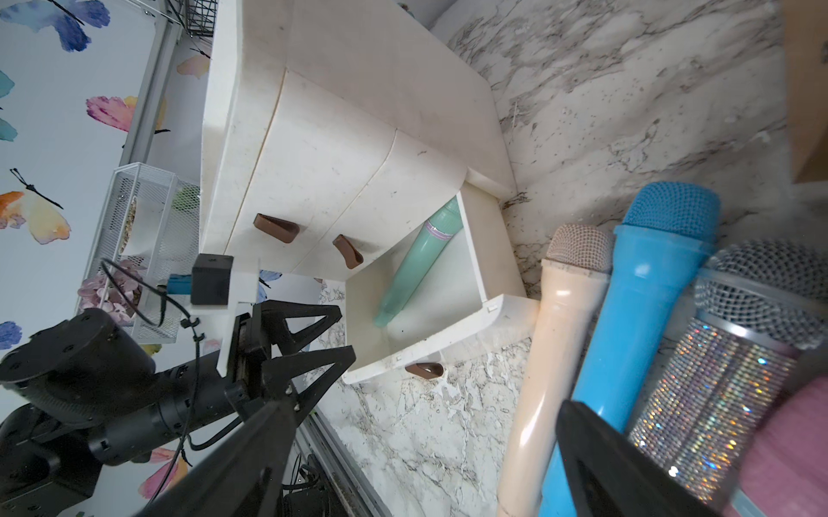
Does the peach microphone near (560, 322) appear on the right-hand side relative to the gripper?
yes
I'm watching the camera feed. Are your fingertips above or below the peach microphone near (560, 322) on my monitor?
The fingertips appear below the peach microphone near (560, 322) in the image.
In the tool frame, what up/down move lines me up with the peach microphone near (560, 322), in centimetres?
Move the gripper 4.7 centimetres down.
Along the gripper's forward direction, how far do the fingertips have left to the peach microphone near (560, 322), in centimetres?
It's 10.8 centimetres.
